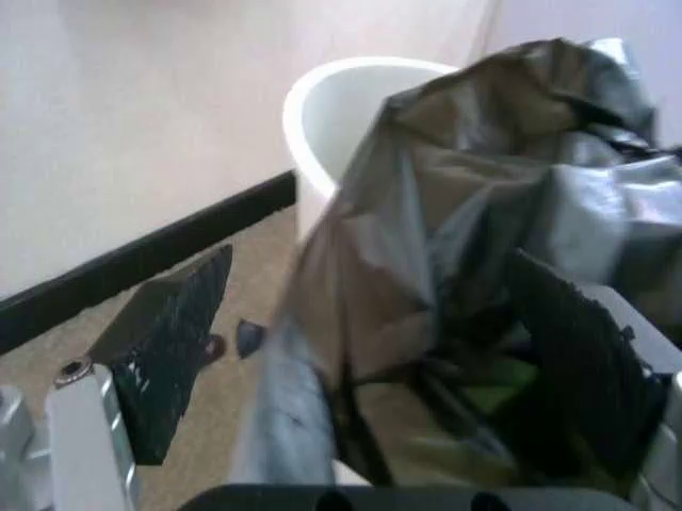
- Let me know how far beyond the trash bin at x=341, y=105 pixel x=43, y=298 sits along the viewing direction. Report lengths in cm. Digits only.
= 7.8
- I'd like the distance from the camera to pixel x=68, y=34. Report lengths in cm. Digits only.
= 33.2
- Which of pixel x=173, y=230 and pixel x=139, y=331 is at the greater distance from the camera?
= pixel x=173, y=230
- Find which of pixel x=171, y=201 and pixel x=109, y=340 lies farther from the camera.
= pixel x=171, y=201
